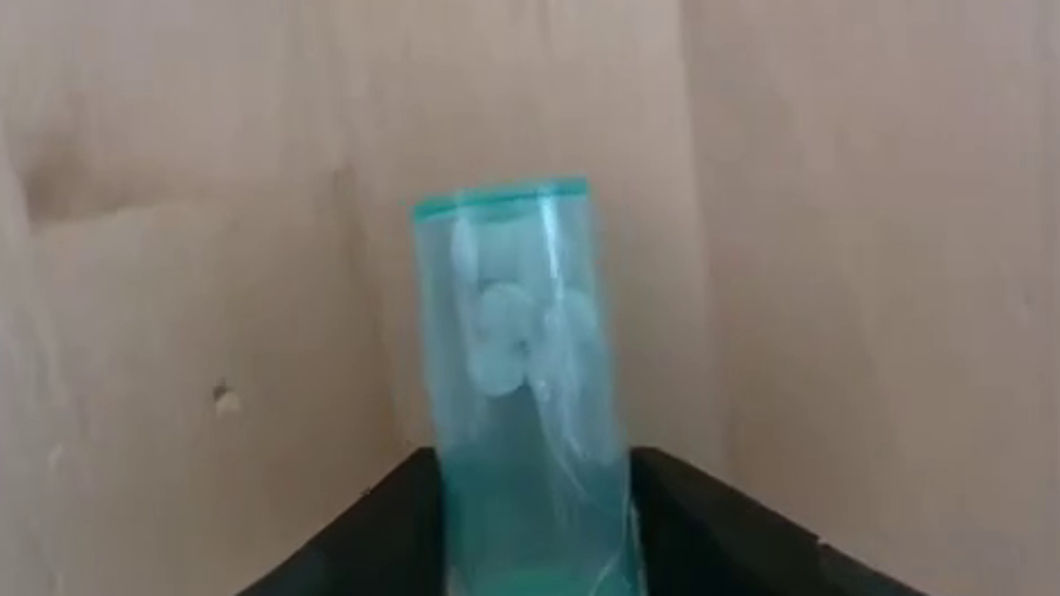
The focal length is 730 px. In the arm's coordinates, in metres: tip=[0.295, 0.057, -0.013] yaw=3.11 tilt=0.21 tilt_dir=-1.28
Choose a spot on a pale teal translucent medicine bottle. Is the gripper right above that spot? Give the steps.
Pale teal translucent medicine bottle: pixel (519, 382)
Where the gripper would land: (547, 481)
Error right in the image ≈ -0.005 m
Error up in the image ≈ 0.020 m
Image right, in the arm's axes = (cos(yaw), sin(yaw)) = (cos(3.11), sin(3.11)) = (-1.000, 0.032)
Image up, in the arm's axes = (-sin(yaw), cos(yaw)) = (-0.032, -1.000)
Move = error right · image right + error up · image up = -0.005 · (-1.000, 0.032) + 0.020 · (-0.032, -1.000) = (0.004, -0.020) m
Goal = tip + move = (0.295, 0.057) + (0.004, -0.020) = (0.299, 0.037) m
Distance to move = √(0.004² + (-0.020)²) = 0.02040 m
Lined up (within 0.02 m)? 0.02040 ≥ 0.02, so no
